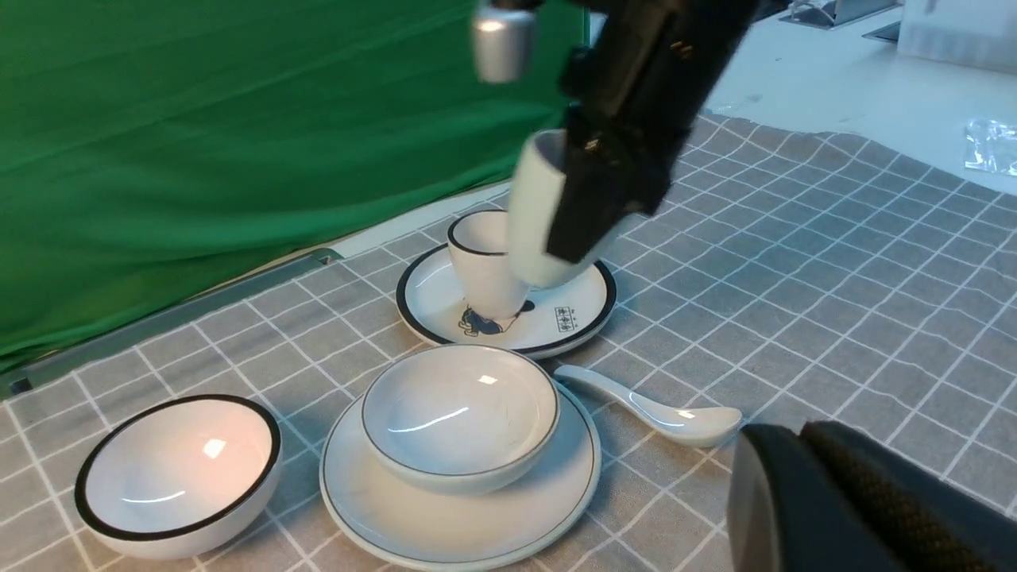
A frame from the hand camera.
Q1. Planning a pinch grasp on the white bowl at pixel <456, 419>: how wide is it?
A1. 124 mm.

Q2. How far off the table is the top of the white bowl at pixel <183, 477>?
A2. 53 mm.

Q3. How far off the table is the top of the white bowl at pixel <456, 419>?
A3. 50 mm.

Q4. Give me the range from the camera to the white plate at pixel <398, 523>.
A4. 435 mm.

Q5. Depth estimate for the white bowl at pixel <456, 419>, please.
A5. 492 mm.

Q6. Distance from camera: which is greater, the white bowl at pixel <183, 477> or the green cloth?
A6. The green cloth.

